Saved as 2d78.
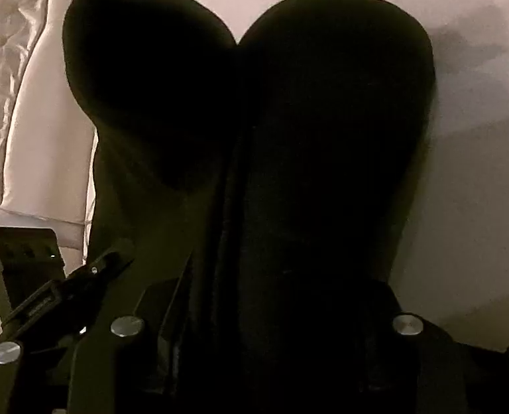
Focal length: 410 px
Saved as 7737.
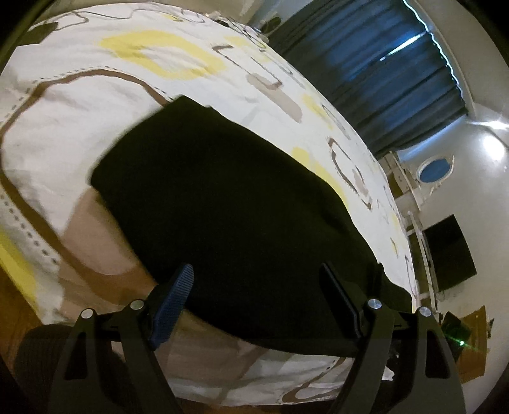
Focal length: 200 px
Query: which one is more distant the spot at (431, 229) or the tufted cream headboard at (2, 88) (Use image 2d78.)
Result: The tufted cream headboard at (2, 88) is the farther one.
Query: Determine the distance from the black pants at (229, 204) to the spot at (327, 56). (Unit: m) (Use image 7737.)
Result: They're about 3.107 metres apart.
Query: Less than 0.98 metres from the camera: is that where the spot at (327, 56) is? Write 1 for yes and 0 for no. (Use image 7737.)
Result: 0
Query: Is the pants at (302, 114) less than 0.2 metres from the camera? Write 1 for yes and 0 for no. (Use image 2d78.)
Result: 1
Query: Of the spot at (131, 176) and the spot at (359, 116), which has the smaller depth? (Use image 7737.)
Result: The spot at (131, 176), by the look of it.
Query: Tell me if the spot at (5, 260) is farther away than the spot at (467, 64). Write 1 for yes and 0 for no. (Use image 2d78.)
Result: 1
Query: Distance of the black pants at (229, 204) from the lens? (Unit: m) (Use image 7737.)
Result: Around 0.164 metres.
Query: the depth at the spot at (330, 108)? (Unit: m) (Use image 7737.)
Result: It's about 1.131 metres away.
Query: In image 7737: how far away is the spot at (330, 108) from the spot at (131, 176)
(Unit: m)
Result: Roughly 1.361 metres.
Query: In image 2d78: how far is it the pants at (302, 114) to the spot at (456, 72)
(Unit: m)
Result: That's roughly 0.044 metres.
